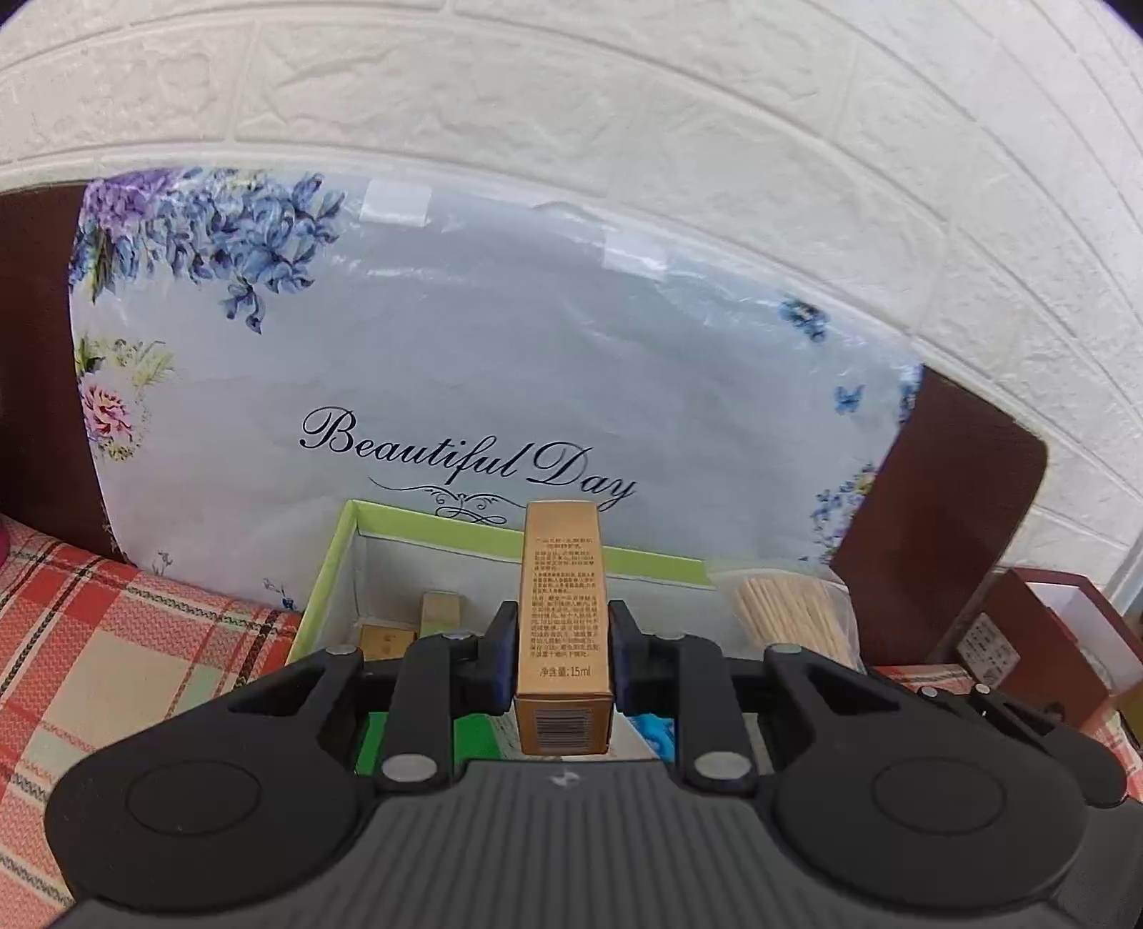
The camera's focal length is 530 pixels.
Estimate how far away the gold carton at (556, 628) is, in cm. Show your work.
Physical size ≈ 2.0 cm
Endpoints: (518, 628), (608, 628)
Size in the image = 608 - 518 = 90 px
Depth = focal length · physical size / size in the image = 530 · 2.0 / 90 = 11.8 cm
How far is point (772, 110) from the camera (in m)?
0.196
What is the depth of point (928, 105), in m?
0.185
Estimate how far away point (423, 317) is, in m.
0.218
